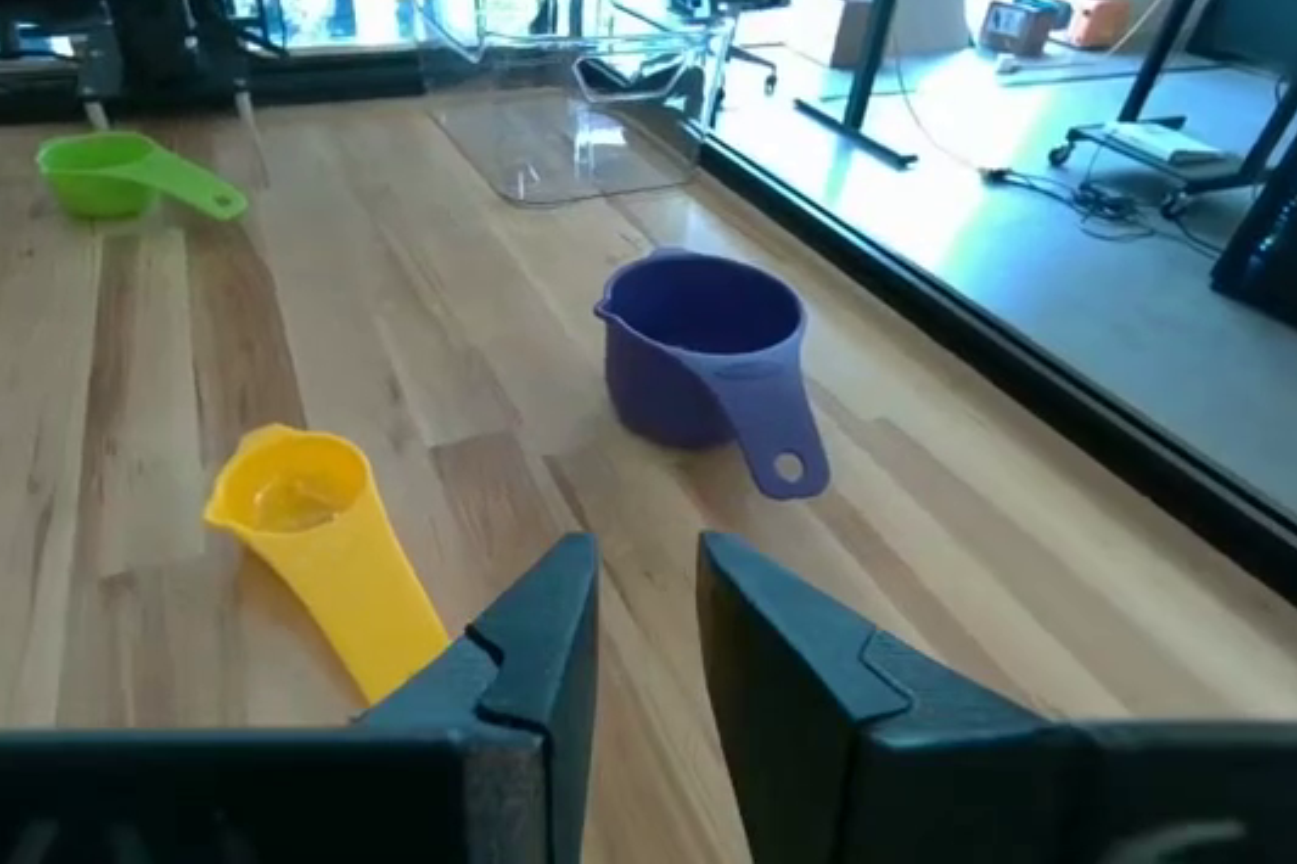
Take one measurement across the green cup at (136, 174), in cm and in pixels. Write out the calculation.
Real size: about 9.5 cm
Edge pixels: (45, 176), (215, 173)
Size in the image = sqrt((215 - 45)^2 + (176 - 173)^2) = 170 px
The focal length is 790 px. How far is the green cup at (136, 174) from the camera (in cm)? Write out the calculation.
Distance = focal length * real size / size in the image = 790 * 9.5 / 170 = 44.1 cm
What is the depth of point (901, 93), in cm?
351.5
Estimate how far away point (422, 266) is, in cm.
45.8
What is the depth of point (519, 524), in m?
0.303
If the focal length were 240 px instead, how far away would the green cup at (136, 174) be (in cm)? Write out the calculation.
Distance = focal length * real size / size in the image = 240 * 9.5 / 170 = 13.4 cm
